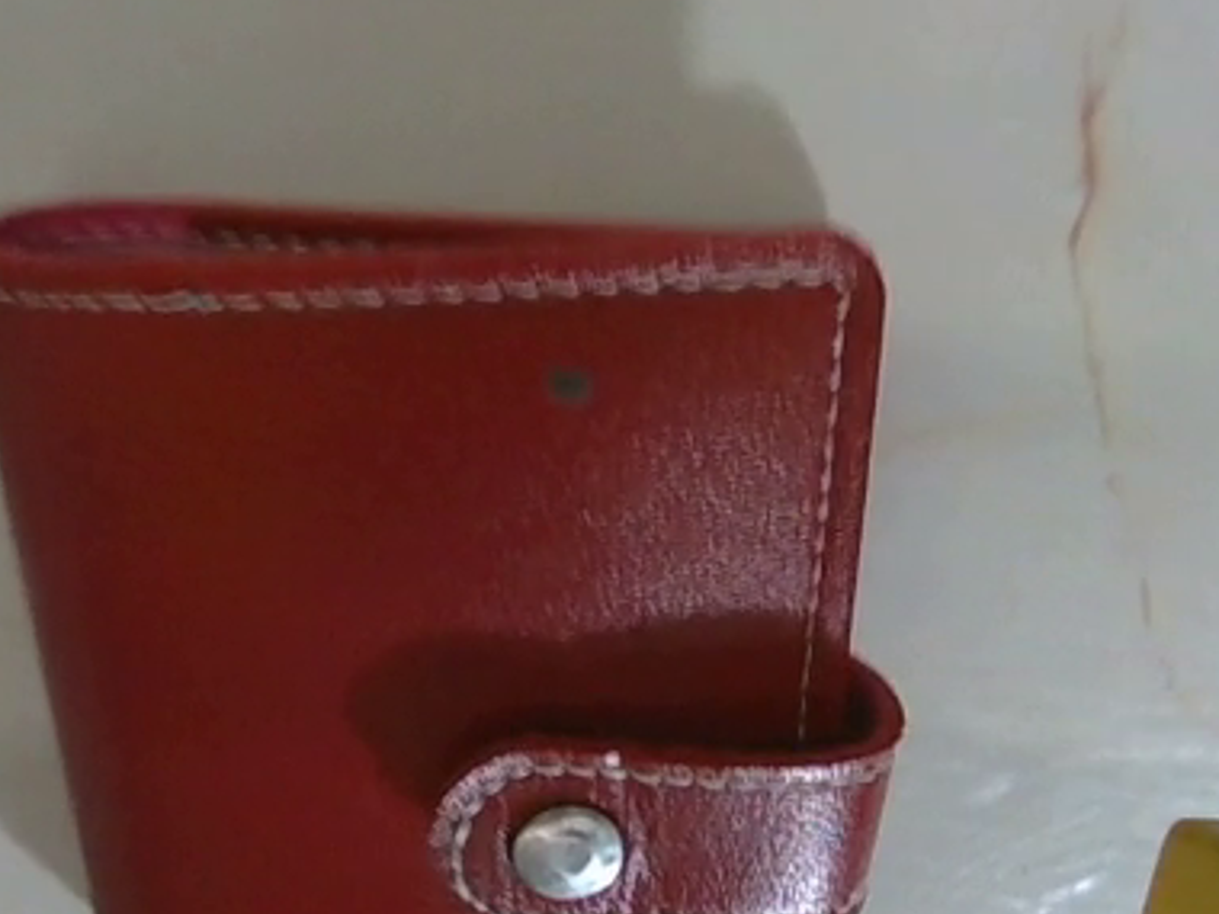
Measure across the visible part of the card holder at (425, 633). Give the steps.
Physical size ≈ 7.1 cm
Edge pixels: (51, 700), (861, 662)
Apparent size = sqrt((861 - 51)^2 + (700 - 662)^2) = 811 px
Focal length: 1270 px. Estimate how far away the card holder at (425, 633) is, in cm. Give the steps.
Distance from the camera = focal length * physical size / apparent size = 1270 * 7.1 / 811 = 11.1 cm
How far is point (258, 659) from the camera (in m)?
0.104
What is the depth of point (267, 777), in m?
0.109
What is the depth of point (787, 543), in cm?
10.1
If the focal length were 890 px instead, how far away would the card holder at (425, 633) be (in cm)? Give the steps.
Distance from the camera = focal length * physical size / apparent size = 890 * 7.1 / 811 = 7.8 cm
